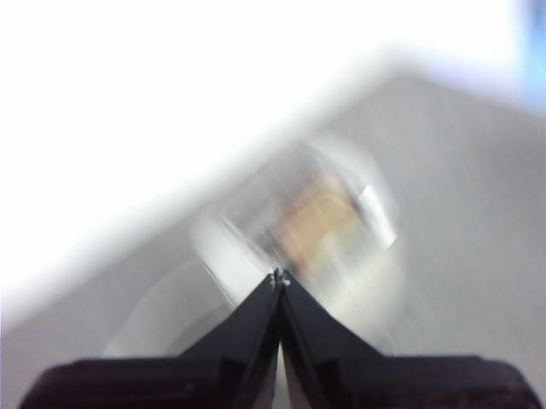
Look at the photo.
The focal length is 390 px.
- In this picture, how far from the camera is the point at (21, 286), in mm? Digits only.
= 714
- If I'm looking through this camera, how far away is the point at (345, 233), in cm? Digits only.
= 48.0
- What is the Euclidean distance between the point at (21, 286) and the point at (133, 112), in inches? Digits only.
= 15.0
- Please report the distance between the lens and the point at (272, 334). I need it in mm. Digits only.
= 109
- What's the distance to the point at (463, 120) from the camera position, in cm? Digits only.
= 85.8
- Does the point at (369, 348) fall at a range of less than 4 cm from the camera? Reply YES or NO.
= NO.
